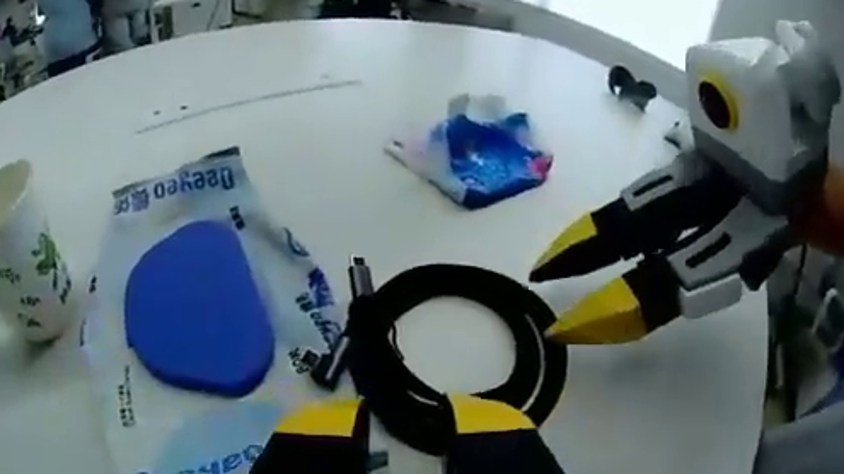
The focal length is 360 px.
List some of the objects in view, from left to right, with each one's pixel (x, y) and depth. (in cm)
- blue oval sponge: [196, 316]; 15.2 cm
- coiled black cable: [418, 415]; 13.9 cm
- blue plastic wrapper: [483, 154]; 30.2 cm

